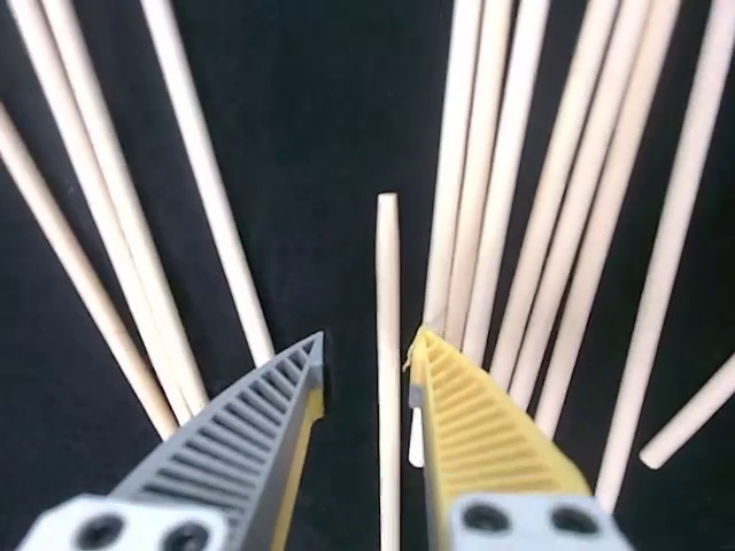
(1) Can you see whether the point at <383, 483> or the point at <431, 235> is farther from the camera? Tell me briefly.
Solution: It would be the point at <383, 483>.
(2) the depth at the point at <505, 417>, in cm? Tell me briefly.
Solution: Around 10.0 cm.
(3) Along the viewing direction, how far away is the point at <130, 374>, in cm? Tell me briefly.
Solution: 14.7 cm from the camera.
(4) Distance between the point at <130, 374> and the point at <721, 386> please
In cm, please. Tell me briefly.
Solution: It's about 15.9 cm.
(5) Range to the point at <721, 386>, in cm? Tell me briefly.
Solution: Close to 13.6 cm.
